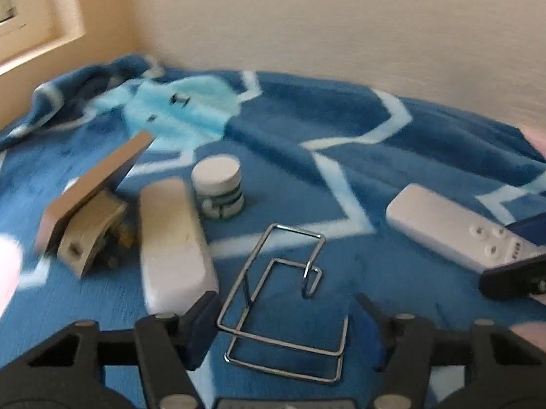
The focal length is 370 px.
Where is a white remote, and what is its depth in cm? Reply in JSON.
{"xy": [178, 271], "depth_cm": 18.7}
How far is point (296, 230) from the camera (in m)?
0.22
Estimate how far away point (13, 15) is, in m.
0.35
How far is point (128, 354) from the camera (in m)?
0.09
